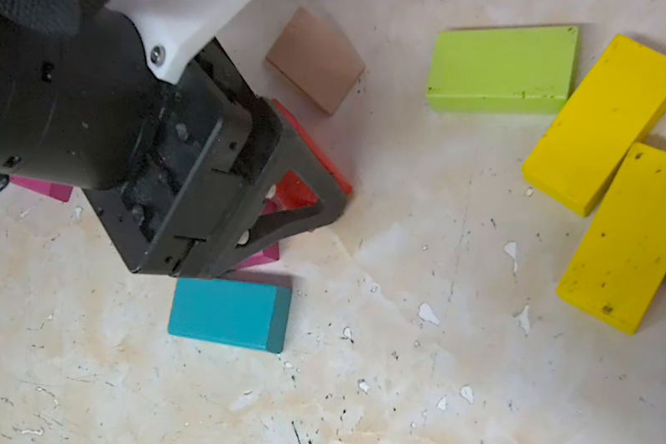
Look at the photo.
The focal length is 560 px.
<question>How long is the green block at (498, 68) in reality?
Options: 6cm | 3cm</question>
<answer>6cm</answer>
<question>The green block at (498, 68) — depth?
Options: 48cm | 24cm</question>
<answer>24cm</answer>
